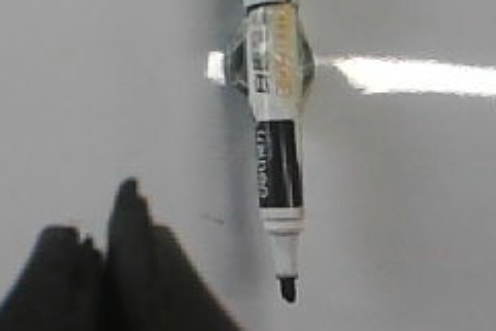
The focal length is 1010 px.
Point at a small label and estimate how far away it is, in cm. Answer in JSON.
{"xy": [276, 134], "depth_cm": 33.0}
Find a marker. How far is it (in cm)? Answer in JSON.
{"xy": [270, 56], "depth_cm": 33.4}
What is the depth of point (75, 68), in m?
0.36
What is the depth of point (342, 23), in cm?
35.6
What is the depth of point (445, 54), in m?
0.35
